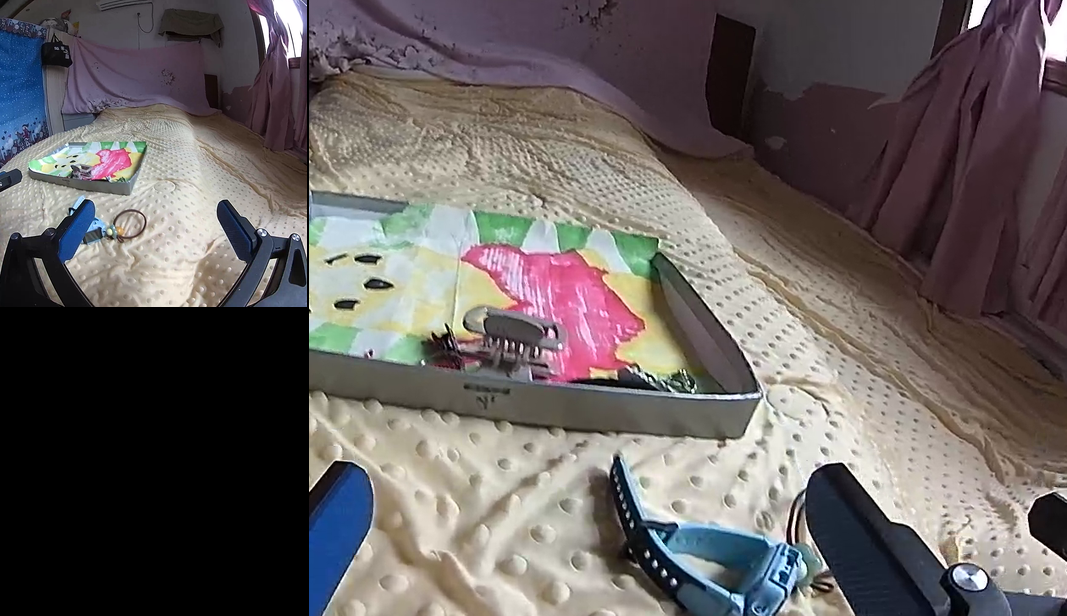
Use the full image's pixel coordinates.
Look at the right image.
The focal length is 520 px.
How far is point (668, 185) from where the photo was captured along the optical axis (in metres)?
0.919

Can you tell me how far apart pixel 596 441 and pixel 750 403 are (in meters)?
0.094

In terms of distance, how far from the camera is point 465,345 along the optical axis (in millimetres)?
303

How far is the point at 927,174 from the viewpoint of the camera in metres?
1.027

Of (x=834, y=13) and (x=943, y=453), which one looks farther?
(x=834, y=13)

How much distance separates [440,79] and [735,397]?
4.005 feet

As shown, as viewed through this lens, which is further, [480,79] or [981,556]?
[480,79]

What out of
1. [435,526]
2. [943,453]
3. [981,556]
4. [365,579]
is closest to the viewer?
[365,579]

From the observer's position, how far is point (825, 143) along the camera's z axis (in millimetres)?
1515

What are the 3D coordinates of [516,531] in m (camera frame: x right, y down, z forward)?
(-0.070, 0.096, 0.200)

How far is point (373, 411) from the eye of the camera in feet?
0.722

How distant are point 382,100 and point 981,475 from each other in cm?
130.9

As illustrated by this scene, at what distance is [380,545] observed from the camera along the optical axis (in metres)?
0.167

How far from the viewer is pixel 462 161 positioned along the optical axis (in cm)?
70.5

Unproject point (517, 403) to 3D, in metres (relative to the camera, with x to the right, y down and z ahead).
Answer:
(-0.085, 0.049, 0.251)

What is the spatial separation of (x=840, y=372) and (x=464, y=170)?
1.905ft

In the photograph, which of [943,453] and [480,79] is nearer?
[943,453]

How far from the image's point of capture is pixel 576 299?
0.426m

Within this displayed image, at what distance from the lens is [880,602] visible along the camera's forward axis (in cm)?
7.6

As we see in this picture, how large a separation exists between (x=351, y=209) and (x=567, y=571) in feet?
1.232

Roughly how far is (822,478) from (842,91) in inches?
62.03

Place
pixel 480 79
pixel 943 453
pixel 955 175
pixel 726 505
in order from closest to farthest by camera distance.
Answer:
pixel 726 505 < pixel 943 453 < pixel 955 175 < pixel 480 79

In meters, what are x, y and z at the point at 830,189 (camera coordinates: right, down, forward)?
(0.428, -0.342, 1.479)
